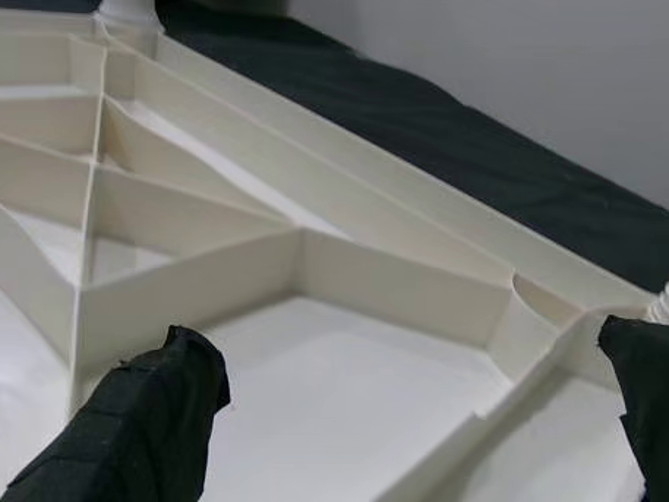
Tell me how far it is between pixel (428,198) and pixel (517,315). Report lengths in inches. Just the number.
3.7
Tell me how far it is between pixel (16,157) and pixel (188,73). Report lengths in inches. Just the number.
8.8
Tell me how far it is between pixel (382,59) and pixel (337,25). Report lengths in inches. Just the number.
3.5
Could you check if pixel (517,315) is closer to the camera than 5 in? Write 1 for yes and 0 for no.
0
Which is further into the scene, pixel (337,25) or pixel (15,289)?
pixel (337,25)
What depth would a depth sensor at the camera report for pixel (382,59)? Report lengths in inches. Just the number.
32.4
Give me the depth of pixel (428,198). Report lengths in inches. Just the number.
12.7
